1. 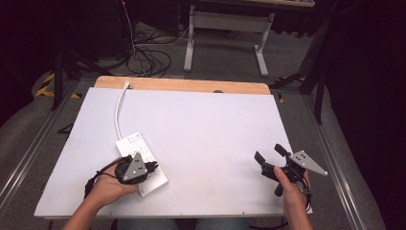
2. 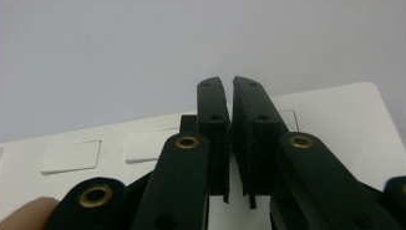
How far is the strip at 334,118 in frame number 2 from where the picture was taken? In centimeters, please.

about 10.6 centimeters

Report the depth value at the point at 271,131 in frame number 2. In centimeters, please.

about 8.1 centimeters

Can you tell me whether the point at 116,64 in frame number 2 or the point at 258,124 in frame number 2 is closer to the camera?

the point at 258,124 in frame number 2

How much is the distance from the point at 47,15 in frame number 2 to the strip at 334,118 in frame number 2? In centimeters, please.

about 27.3 centimeters

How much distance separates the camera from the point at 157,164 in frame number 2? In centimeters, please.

about 6.8 centimeters

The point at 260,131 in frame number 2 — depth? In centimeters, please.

about 8.1 centimeters

